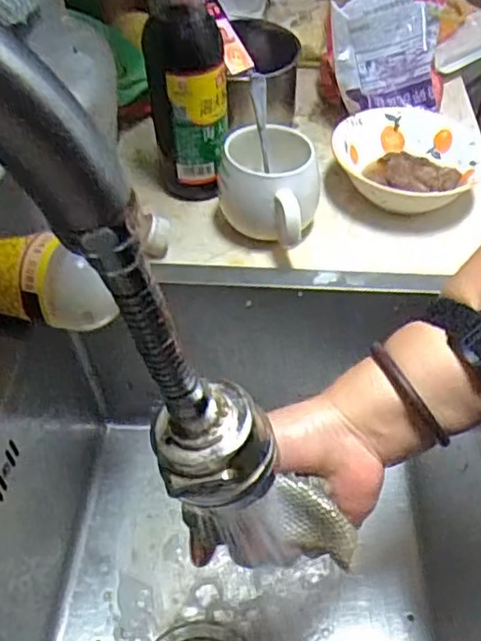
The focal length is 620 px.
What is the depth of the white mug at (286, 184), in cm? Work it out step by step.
Edges: (269, 124), (269, 242)
Real size ≈ 10.8 cm
Size in pixels = 242 - 124 = 118 px
Depth = focal length × real size / size in pixels = 620 × 10.8 / 118 = 56.7 cm
